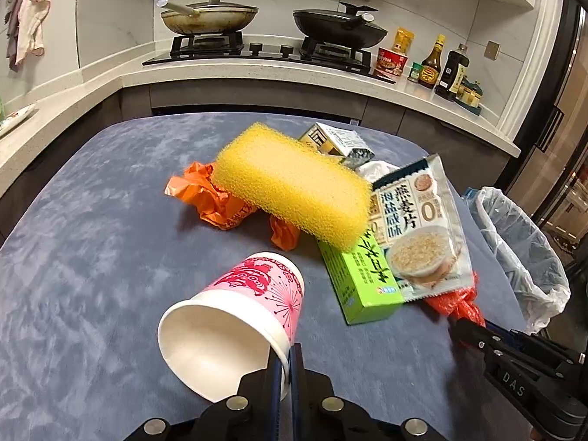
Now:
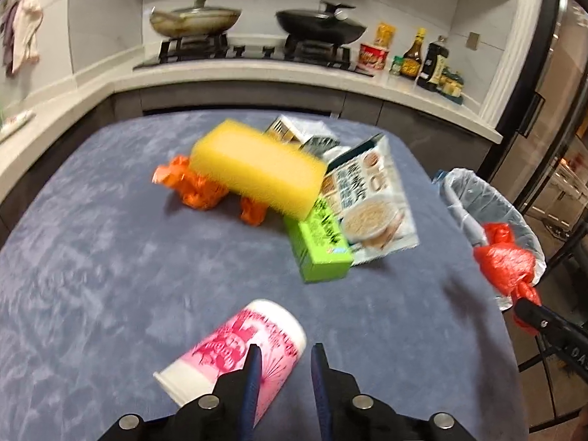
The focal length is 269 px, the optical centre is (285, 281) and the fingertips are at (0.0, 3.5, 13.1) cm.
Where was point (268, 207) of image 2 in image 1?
[302, 231]
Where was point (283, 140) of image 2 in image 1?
[320, 151]
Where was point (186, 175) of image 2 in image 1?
[206, 187]
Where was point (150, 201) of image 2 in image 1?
[160, 216]
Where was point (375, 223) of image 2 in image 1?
[428, 259]
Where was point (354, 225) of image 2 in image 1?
[402, 258]
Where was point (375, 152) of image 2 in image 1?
[428, 175]
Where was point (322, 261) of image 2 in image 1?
[372, 303]
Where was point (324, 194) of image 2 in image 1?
[368, 218]
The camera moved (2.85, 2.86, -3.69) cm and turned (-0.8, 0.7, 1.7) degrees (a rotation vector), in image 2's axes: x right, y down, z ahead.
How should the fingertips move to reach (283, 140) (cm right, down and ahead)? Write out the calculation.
Same point in image 1: (320, 151)
Lens distortion: too large to triangulate
Depth ~ 26.7 cm
Right of the camera ~ -0.3 cm
Down from the camera ~ -15.5 cm
From the fingertips = (right, down, depth) - fingertips = (-0.3, -15.5, 26.7) - (0.0, 3.5, 13.1) = (-0.3, -19.0, 13.6) cm
Between the fingers? no
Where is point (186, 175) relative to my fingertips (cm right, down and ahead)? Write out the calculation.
Same point in image 1: (206, 187)
Lens distortion: too large to triangulate
Depth ~ 24.6 cm
Right of the camera ~ -10.1 cm
Down from the camera ~ -10.8 cm
From the fingertips = (right, down, depth) - fingertips = (-10.1, -10.8, 24.6) - (0.0, 3.5, 13.1) = (-10.1, -14.3, 11.5) cm
Between the fingers? no
